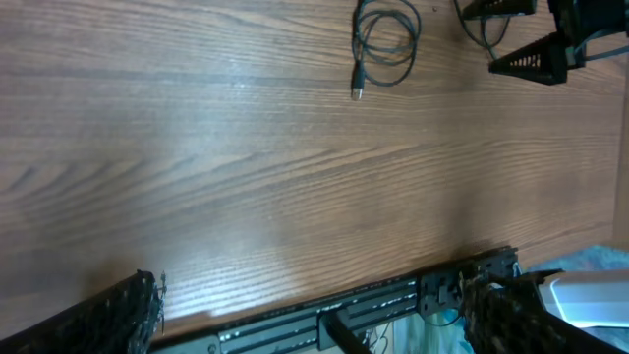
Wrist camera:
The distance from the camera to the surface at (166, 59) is 13.1 inches.
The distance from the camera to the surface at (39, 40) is 11.3 inches.
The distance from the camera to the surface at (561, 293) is 14.1 inches.
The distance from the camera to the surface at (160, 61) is 13.0 inches.
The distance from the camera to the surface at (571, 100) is 25.9 inches.
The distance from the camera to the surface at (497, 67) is 16.6 inches.
